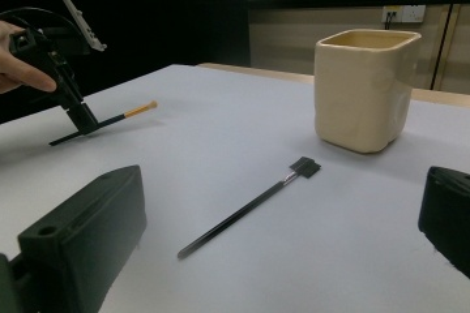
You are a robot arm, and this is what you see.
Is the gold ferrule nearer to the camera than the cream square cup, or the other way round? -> the cream square cup
